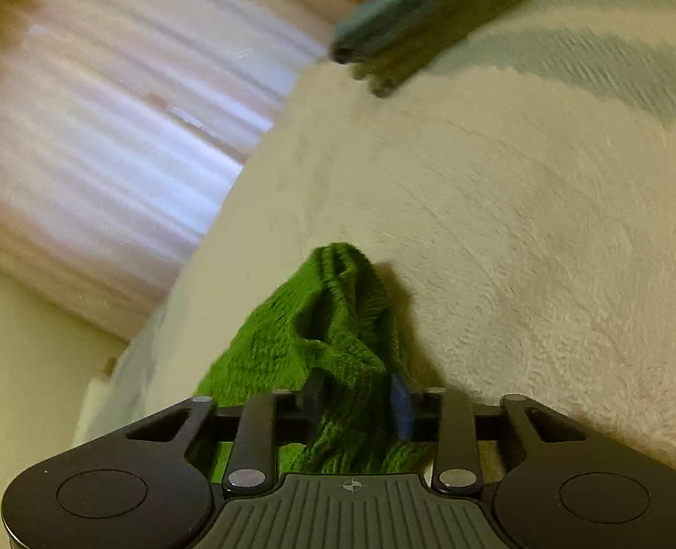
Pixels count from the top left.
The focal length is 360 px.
### Compute the depth of the spot at column 64, row 288 in camera coordinates.
A. 3.83 m
B. 1.81 m
B. 1.81 m

### I'd like the distance from the camera to the spot at column 123, row 292.
A. 4.10 m
B. 0.93 m
C. 0.44 m
D. 1.95 m
D. 1.95 m

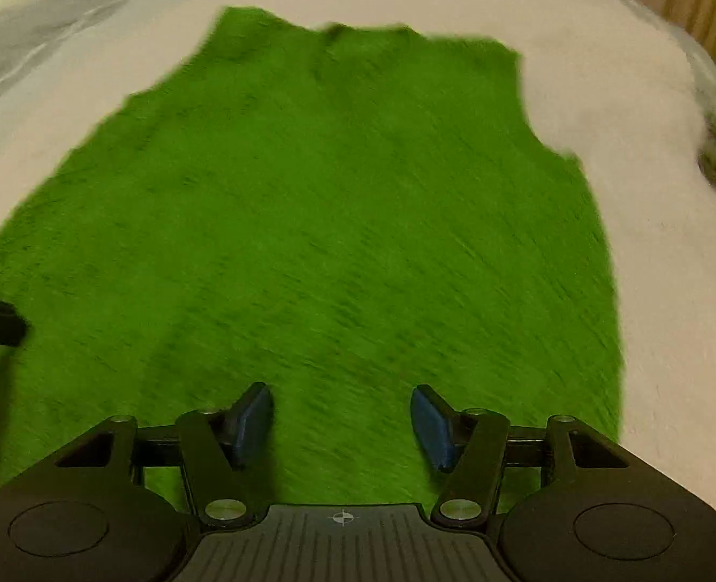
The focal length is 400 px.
### Compute the depth of the spot at column 593, row 19 in camera coordinates.
A. 0.80 m
B. 0.41 m
B. 0.41 m

### I'd like the distance from the camera to the spot at column 665, row 435.
A. 0.19 m
B. 0.14 m
B. 0.14 m

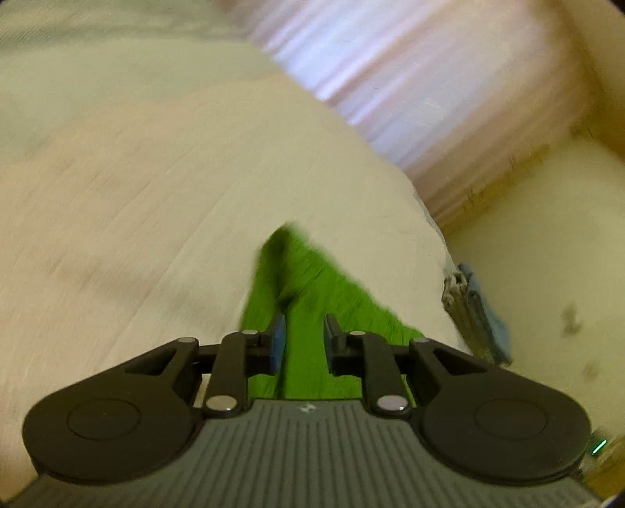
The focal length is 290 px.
### Compute the depth of the spot at column 71, row 319 in camera coordinates.
A. 0.26 m
B. 0.14 m
C. 0.08 m
D. 0.46 m
B. 0.14 m

### I'd like the distance from the camera to the spot at column 322, row 201.
A. 0.56 m
B. 0.40 m
A. 0.56 m

